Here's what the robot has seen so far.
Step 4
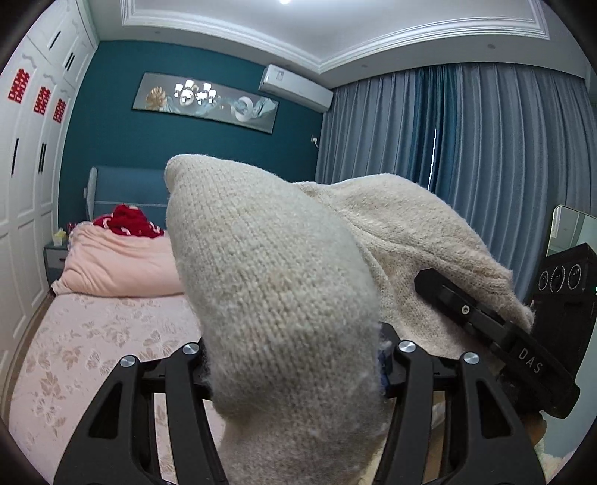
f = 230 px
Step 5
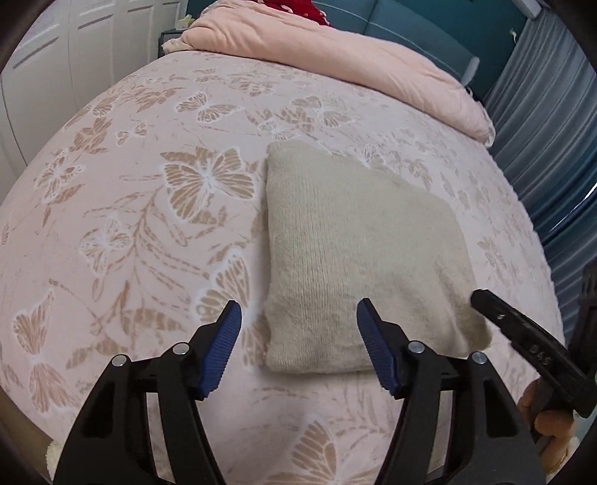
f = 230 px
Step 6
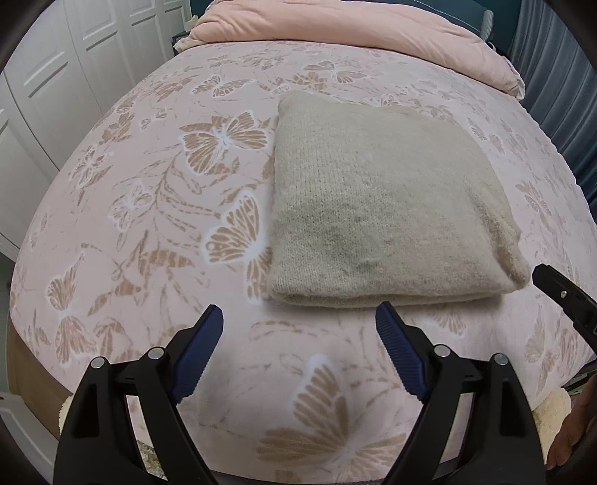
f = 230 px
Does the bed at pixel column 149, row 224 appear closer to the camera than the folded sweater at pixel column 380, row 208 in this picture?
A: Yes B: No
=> B
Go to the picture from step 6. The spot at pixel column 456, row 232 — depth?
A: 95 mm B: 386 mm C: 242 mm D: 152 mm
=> D
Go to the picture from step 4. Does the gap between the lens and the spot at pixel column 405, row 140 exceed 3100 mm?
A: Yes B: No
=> B
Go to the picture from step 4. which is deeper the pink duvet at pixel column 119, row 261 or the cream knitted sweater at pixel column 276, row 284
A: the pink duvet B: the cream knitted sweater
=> A
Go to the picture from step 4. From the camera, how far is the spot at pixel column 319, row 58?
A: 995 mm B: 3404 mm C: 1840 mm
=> C
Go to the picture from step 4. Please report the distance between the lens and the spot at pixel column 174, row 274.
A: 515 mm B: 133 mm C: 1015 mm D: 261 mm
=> C
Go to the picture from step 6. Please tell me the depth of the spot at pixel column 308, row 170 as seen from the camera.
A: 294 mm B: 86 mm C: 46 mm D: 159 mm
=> D
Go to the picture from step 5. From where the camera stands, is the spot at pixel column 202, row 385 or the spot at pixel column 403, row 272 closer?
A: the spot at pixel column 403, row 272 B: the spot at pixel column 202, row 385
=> B
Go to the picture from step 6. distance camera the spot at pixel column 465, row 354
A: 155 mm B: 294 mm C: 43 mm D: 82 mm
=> A
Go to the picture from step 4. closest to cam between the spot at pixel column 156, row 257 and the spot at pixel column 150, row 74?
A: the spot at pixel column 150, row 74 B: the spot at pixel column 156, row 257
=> B
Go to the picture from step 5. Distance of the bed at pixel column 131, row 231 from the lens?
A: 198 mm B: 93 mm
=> A
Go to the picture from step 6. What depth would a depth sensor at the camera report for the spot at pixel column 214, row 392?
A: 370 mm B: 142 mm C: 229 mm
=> B
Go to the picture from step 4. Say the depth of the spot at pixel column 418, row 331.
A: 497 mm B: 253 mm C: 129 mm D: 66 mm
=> C
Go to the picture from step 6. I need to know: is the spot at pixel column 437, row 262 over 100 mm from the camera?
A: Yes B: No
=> A
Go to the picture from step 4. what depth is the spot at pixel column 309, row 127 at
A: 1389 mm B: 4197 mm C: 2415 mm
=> C
